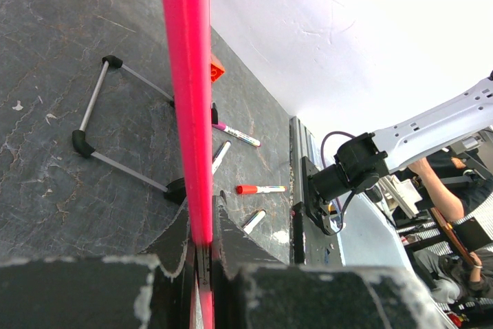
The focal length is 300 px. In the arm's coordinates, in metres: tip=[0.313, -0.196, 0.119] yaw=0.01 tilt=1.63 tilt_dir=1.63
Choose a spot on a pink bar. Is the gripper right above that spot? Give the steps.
Pink bar: pixel (186, 12)
Going straight down, the gripper lands at: (101, 276)
Gap right in the picture ≈ -0.068 m (as if seen from straight overhead; perspective puts the point's pixel right of the landing spot)
Gap up in the picture ≈ -0.039 m (as if seen from straight overhead; perspective puts the point's pixel above the landing spot)
Picture right, in the arm's axes = (cos(yaw), sin(yaw)) = (cos(0.01), sin(0.01)) = (1.000, 0.010)
Picture up, in the arm's axes = (-sin(yaw), cos(yaw)) = (-0.010, 1.000)
Move = gap right · picture right + gap up · picture up = -0.068 · (1.000, 0.010) + (-0.039) · (-0.010, 1.000) = (-0.068, -0.040) m
New position = tip + move = (0.313, -0.196) + (-0.068, -0.040) = (0.245, -0.236) m
Length of the move = √((-0.068)² + (-0.040)²) = 0.079 m
Lined up (within 0.02 m)? 0.079 ≥ 0.02, so no
